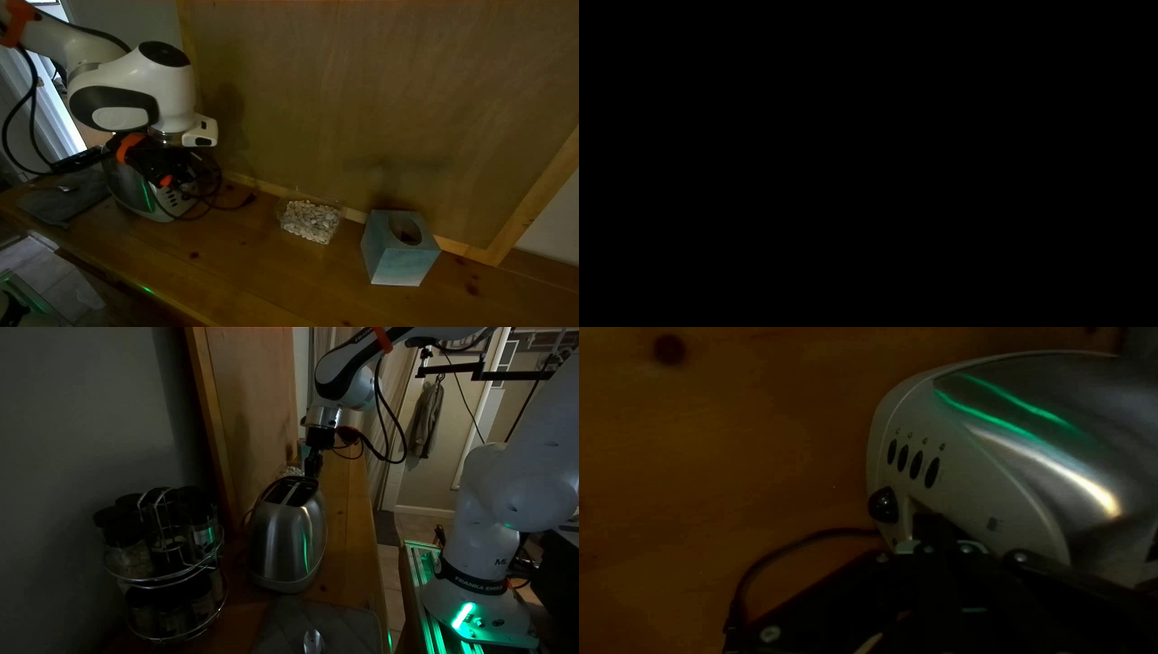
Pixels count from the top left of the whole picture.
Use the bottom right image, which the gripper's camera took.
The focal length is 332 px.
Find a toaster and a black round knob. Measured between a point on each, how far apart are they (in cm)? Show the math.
Toaster: at (968, 491), depth: about 15.7 cm
Black round knob: at (884, 504), depth: about 21.2 cm
Gap in the image plane: about 3.8 cm
Depth gap = 21.2 - 15.7 = 5.5 cm
Straight-line distance = sqrt(gap in the image plane^2 + depth gap^2) = sqrt(3.8^2 + 5.5^2) = 6.7 cm
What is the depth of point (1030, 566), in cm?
11.4
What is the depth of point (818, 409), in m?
0.245
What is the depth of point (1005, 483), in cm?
14.1
